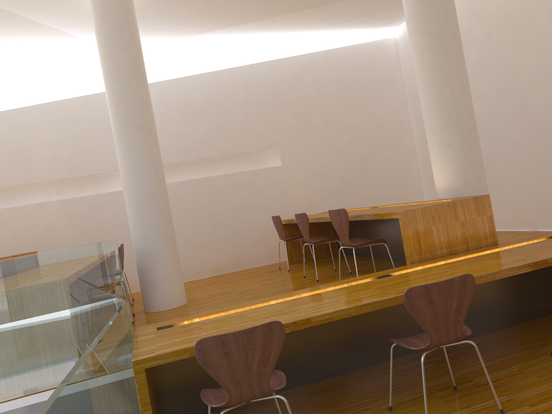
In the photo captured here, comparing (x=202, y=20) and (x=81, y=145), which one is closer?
(x=202, y=20)

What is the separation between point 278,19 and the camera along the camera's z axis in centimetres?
626

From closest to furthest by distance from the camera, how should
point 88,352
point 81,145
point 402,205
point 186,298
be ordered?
1. point 88,352
2. point 402,205
3. point 186,298
4. point 81,145

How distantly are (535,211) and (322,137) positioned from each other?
305cm

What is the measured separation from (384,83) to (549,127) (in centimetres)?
290

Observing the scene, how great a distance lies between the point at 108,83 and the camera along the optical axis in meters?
4.68

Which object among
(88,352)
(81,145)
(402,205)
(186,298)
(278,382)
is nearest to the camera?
(88,352)

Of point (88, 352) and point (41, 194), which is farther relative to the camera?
point (41, 194)

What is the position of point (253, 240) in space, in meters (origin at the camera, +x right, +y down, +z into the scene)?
(-0.33, 0.47, 6.83)

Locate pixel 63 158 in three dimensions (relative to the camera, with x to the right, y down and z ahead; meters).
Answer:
(-2.76, -0.63, 6.23)

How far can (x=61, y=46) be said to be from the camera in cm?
602

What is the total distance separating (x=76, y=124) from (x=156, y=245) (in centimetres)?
265

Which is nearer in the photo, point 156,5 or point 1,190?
point 156,5

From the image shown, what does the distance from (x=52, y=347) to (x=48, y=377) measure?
0.16 m

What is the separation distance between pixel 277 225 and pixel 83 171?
2675mm

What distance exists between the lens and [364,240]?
13.6 feet

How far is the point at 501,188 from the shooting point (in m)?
5.93

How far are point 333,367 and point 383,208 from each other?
5.51ft

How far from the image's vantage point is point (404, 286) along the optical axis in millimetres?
2680

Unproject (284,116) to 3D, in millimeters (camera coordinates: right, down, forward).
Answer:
(123, -1330, 7042)

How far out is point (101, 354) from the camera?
1.89 m

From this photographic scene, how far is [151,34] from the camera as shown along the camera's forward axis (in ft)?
20.0

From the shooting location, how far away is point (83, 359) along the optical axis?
1.64 m
